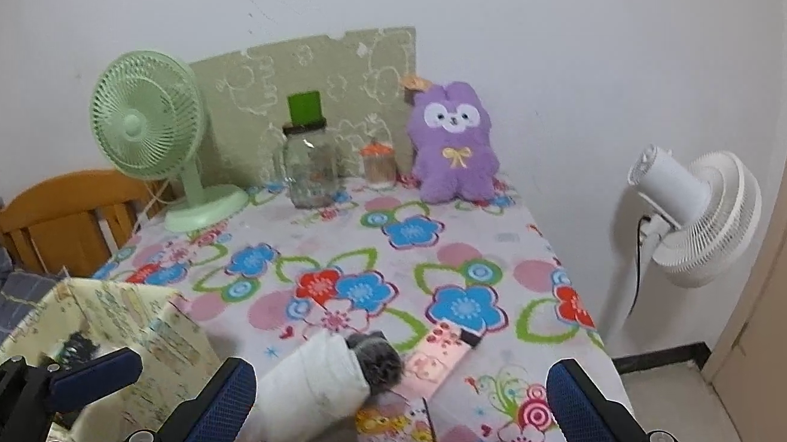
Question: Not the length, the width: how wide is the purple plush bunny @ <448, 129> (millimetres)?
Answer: 121 mm.

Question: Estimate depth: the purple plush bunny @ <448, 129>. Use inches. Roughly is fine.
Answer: 22 in.

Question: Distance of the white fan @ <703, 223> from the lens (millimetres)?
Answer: 487 mm.

